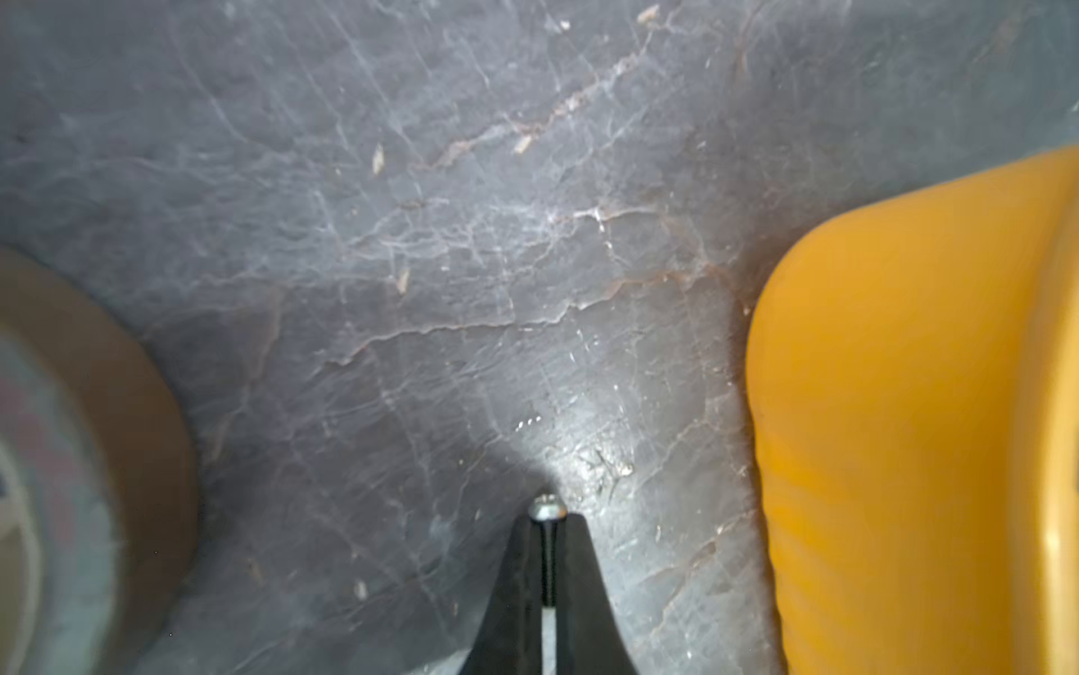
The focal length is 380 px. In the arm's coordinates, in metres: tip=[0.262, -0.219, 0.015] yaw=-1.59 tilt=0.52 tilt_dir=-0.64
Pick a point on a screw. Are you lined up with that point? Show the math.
Screw: pixel (547, 509)
Spot straight below the gripper: (543, 542)
Error right in the image ≈ 0.001 m
Error up in the image ≈ 0.008 m
Image right, in the arm's axes = (cos(yaw), sin(yaw)) = (cos(-1.59), sin(-1.59)) = (-0.019, -1.000)
Image up, in the arm's axes = (-sin(yaw), cos(yaw)) = (1.000, -0.019)
Move = error right · image right + error up · image up = 0.001 · (-0.019, -1.000) + 0.008 · (1.000, -0.019) = (0.008, -0.001) m
Goal = tip + move = (0.262, -0.219) + (0.008, -0.001) = (0.270, -0.220) m
Distance to move = √(0.008² + (-0.001)²) = 0.008 m
Lined up (within 0.02 m)? 0.008 < 0.02, so yes
